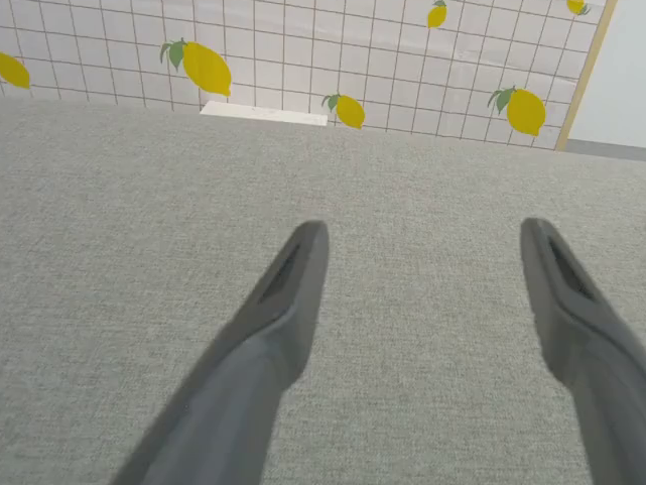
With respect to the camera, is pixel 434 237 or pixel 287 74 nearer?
pixel 434 237

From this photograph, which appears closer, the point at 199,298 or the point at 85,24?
the point at 199,298

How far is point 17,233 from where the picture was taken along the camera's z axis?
274 millimetres

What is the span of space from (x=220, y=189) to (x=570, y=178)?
10.22 inches

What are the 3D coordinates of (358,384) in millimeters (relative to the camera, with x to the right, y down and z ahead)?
(15, 58, 209)

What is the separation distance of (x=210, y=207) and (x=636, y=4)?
1.019 metres

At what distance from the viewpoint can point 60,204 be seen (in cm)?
29.4

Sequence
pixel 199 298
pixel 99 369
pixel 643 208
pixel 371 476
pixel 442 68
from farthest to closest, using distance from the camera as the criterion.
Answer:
pixel 442 68 > pixel 643 208 > pixel 199 298 > pixel 99 369 > pixel 371 476

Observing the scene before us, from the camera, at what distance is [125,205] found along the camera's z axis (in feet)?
0.973

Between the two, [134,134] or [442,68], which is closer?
[134,134]

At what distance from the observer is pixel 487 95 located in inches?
34.26

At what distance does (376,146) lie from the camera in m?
0.385

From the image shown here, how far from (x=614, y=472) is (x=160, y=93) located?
0.981m

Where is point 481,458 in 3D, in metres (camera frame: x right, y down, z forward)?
(0.060, 0.082, 0.186)

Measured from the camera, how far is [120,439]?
190 millimetres

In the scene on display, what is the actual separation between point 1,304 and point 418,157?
26.4 centimetres

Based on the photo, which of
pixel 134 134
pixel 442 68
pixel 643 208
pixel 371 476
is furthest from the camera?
pixel 442 68

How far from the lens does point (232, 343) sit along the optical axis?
0.266 ft

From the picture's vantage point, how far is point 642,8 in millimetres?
880

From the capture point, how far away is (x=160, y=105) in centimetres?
94.3

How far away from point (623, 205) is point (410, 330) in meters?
0.218

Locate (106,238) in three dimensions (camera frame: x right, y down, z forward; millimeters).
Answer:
(-110, -3, 273)

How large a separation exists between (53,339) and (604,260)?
285mm
